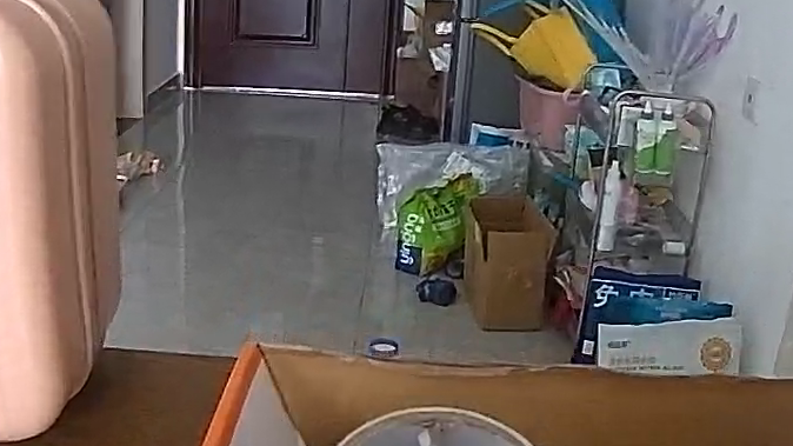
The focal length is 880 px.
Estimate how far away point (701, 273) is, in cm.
199.2
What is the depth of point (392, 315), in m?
2.356
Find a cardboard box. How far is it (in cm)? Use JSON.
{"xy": [510, 240], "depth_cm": 221.1}
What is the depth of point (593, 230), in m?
2.034
